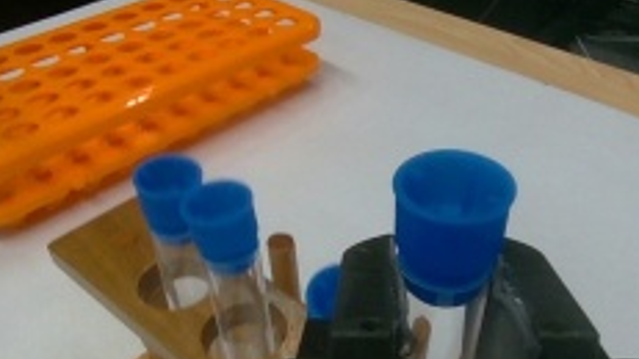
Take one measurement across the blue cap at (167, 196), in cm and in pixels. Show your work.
Real span: about 2.1 cm
Edge pixels: (167, 156), (167, 238)
Apparent span = 238 - 156 = 82 px
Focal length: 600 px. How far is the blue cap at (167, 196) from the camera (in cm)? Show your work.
Depth = focal length * real span / apparent span = 600 * 2.1 / 82 = 15.4 cm
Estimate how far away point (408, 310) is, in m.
0.083
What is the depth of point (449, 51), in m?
0.468
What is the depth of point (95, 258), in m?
0.182
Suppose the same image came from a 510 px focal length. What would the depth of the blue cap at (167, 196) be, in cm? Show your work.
Depth = focal length * real span / apparent span = 510 * 2.1 / 82 = 13.1 cm
